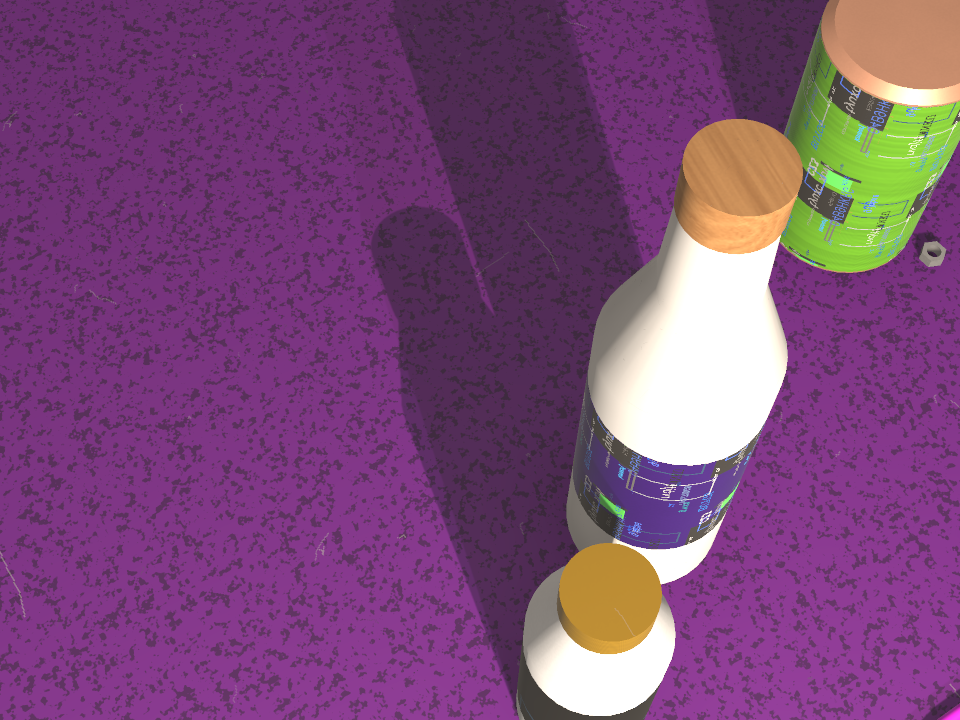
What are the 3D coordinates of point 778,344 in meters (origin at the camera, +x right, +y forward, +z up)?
(0.089, 0.408, 0.005)

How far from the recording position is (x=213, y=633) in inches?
20.56

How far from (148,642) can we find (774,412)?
0.872ft

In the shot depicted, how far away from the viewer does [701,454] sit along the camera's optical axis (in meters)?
0.424

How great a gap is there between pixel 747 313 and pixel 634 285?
38mm

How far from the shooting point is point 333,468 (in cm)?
55.5

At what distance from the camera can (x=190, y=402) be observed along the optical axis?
568mm

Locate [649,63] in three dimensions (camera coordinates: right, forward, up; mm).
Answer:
(81, 655, 141)

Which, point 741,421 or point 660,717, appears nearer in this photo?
point 741,421

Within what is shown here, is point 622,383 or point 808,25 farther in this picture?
point 808,25

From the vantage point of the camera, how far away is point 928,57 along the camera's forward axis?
50.0 cm

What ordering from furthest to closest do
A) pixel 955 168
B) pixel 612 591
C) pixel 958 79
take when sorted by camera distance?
pixel 955 168 → pixel 958 79 → pixel 612 591

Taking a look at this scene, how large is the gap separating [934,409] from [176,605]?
316 mm

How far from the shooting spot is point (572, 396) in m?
0.571

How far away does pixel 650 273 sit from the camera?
394mm

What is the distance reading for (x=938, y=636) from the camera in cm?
52.3

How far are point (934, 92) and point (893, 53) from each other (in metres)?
0.021
